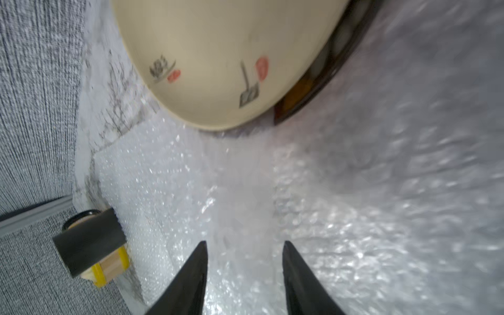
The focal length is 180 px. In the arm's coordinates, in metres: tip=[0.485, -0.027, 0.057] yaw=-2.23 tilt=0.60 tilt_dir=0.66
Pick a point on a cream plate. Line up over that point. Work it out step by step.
Cream plate: at (218, 54)
Where the gripper would land: (279, 209)
Offset right in the image: about -0.040 m
Offset up in the image: about 0.097 m
Image right, in the arm's axes = (cos(yaw), sin(yaw)) = (cos(-2.23), sin(-2.23)) = (-0.612, -0.790)
Image up, in the arm's axes = (-sin(yaw), cos(yaw)) = (0.790, -0.612)
Move = offset right * image right + offset up * image up = -0.040 * (-0.612, -0.790) + 0.097 * (0.790, -0.612) = (0.101, -0.028) m
Goal = tip + move = (0.485, -0.027) + (0.101, -0.028) = (0.586, -0.055) m
Length of the move = sqrt(0.101^2 + (-0.028)^2) = 0.105 m
Lined up already (within 0.02 m)? 0.105 >= 0.02, so no
